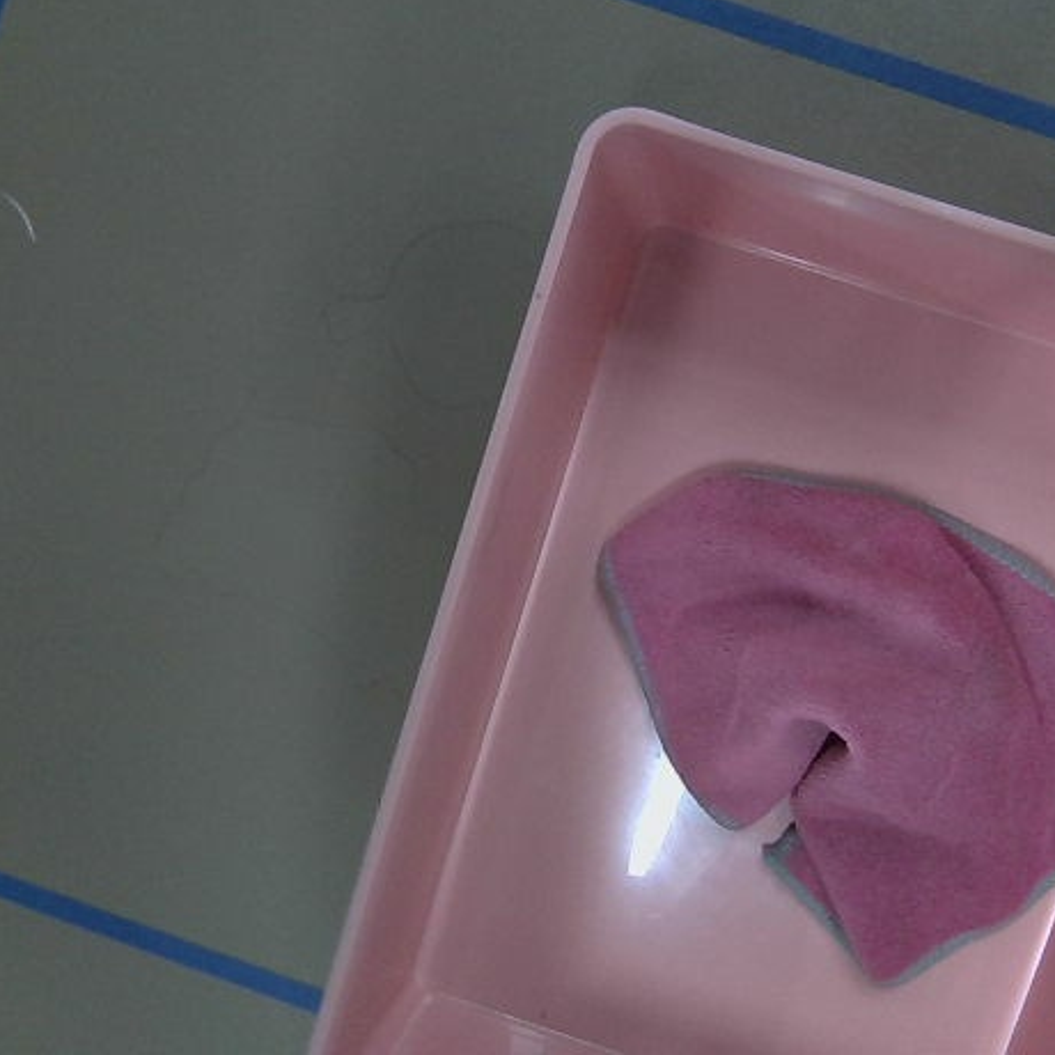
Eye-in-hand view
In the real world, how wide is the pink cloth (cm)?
14.6 cm

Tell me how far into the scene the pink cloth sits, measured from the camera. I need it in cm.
34.1 cm

